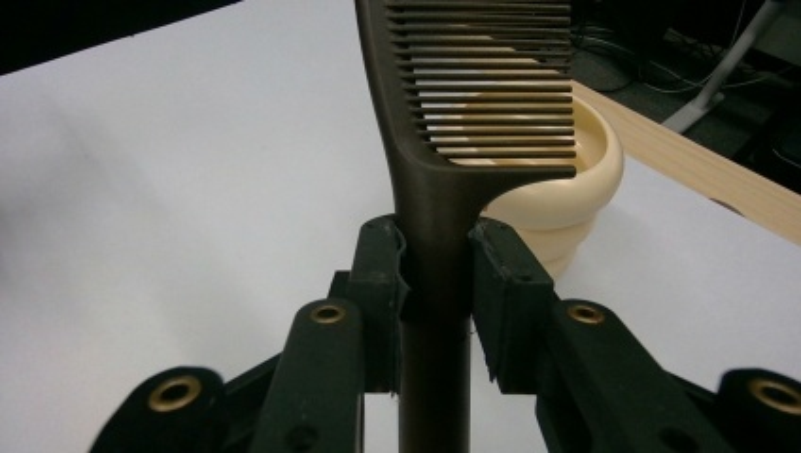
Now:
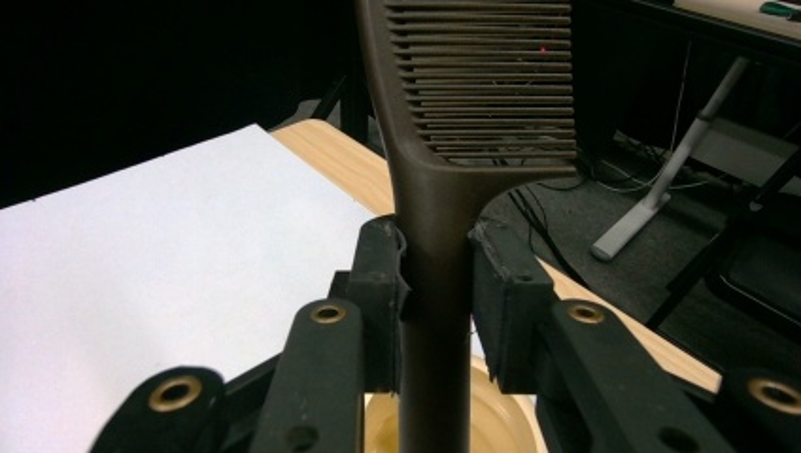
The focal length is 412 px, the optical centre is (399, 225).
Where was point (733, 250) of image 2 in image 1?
[790, 124]
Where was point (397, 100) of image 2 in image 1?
moved
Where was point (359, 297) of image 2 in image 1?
on the gripper
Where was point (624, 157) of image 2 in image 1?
[676, 58]
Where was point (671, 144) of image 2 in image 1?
[731, 41]
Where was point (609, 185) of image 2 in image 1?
[656, 88]
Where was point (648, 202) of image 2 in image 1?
[699, 102]
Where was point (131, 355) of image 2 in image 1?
[243, 143]
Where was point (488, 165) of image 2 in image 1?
moved
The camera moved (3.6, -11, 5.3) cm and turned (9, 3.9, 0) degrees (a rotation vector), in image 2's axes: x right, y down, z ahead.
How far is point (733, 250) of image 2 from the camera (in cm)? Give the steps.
Same point in image 1: (790, 124)
Lens distortion: small
Corrected for the turn = (790, 124) rotated by (-9, -3.9, 0) degrees = (731, 194)
Shift in y = 194 - 250 = -56 px
Pixels from centre = 194 - 225 = -31 px
Depth = (focal length * move down - pixels from centre * move ahead) / shift = (412 * (-11) - (-31) * 5.3) / (-56) = (-4532 - (-164.3)) / (-56) = -4367.7 / (-56) = 78.0 cm
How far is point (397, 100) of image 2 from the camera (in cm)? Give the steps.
Same point in image 1: it moved, so can't triangulate
Estimated depth ~ 8.0 cm
